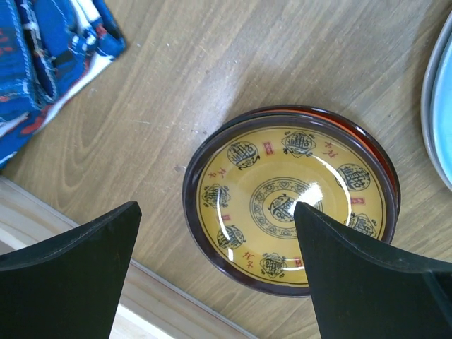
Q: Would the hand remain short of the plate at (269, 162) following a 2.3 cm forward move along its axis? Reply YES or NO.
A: YES
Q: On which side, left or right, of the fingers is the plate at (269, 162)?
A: Right, that's it.
